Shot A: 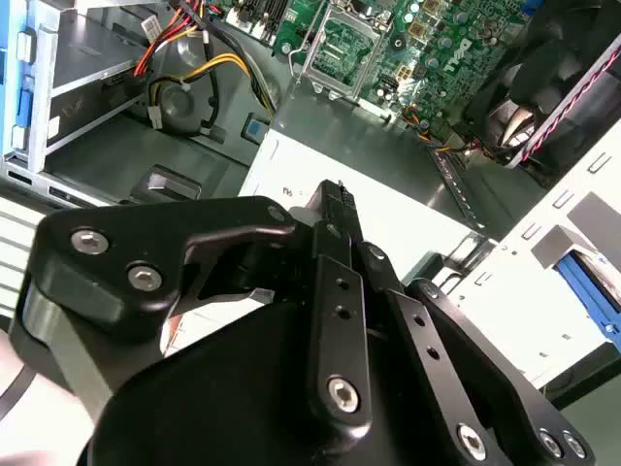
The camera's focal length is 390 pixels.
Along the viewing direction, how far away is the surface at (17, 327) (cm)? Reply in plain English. It's about 7.8 cm away.
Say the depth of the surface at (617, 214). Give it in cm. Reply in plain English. Roughly 31.1 cm.
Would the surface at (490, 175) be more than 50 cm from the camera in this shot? No.
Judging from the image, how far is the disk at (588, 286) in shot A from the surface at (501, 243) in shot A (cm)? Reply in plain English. The distance is about 19.0 cm.
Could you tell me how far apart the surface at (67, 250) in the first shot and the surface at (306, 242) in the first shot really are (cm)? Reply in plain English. It comes to 6.5 cm.
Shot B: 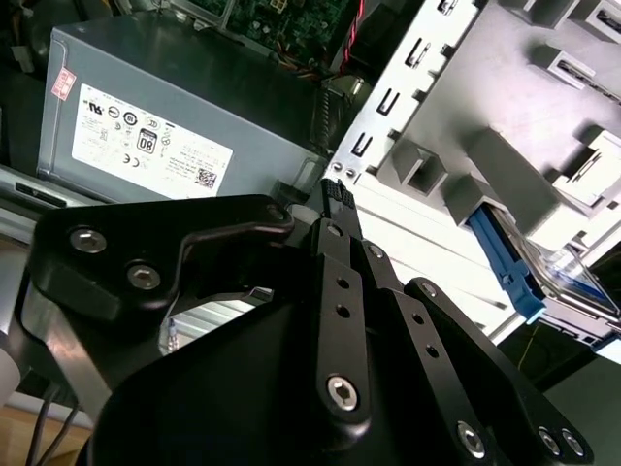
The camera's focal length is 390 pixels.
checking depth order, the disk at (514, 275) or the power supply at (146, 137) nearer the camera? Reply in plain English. The power supply is nearer the lens.
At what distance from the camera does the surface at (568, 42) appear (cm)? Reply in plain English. Around 29.7 cm.
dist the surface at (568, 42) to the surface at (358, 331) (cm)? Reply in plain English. Just about 33.4 cm.
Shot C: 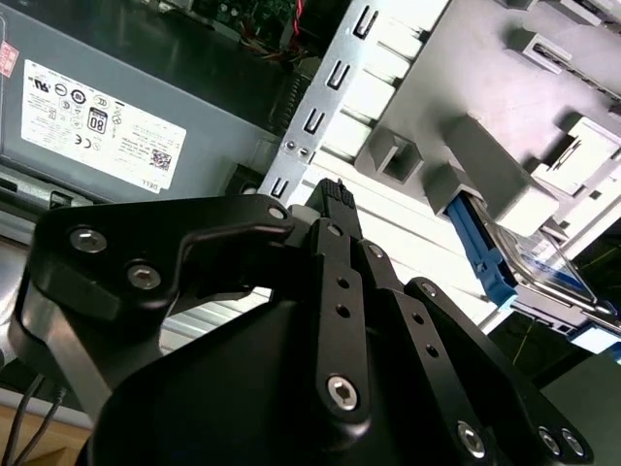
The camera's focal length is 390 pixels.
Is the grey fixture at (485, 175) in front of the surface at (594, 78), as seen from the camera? Yes.
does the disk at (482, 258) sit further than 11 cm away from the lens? Yes.
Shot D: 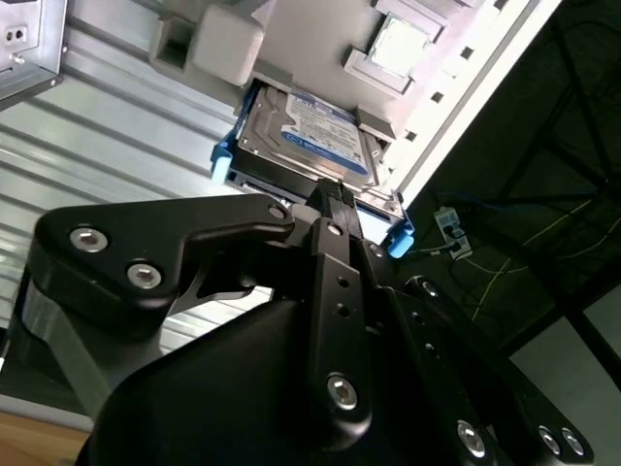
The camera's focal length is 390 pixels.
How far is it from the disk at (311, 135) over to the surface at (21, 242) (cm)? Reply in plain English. approx 37.4 cm
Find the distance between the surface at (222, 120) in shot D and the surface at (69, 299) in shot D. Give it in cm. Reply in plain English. About 29.9 cm.
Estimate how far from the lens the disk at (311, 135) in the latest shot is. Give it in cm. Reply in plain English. It's about 24.7 cm away.
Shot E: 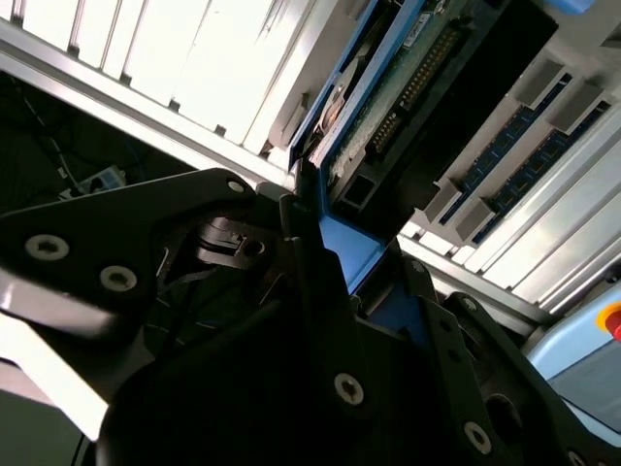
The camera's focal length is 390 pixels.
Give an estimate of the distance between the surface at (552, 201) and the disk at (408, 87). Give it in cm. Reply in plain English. The distance is about 29.3 cm.
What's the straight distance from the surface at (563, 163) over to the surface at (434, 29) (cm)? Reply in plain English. I'd say 27.7 cm.
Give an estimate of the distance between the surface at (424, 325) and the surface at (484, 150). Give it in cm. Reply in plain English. It's about 25.7 cm.
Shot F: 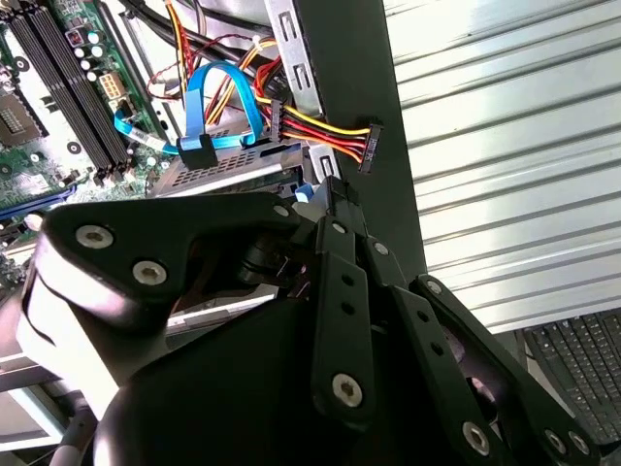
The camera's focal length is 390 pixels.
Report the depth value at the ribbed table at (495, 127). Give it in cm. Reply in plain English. I'd estimate 37.7 cm.
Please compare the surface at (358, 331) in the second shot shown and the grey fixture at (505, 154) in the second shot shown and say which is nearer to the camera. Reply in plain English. It looks like the surface at (358, 331) in the second shot shown is nearer.
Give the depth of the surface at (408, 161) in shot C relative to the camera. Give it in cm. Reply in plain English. That's 33.0 cm.
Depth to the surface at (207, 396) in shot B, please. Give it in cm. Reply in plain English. Looks like 6.1 cm.
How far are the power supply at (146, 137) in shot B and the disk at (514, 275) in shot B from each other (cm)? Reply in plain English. Around 25.4 cm.
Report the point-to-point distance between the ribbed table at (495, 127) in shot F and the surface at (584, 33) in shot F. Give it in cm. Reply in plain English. Around 10.1 cm, point to point.
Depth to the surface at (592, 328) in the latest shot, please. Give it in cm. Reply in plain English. 62.1 cm or so.
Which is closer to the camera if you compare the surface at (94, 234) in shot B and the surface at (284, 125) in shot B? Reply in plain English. The surface at (94, 234) in shot B is nearer the lens.
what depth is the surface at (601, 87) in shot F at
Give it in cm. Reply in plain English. 35.8 cm.
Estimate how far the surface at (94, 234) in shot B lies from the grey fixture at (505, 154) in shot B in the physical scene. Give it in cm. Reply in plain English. That's roughly 30.6 cm.
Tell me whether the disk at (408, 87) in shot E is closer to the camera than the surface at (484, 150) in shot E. Yes.
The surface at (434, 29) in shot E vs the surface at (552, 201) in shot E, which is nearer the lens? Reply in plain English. Pretty sure it's the surface at (434, 29) in shot E.
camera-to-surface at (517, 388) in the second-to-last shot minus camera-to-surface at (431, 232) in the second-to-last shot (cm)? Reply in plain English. Just about -25.4 cm.
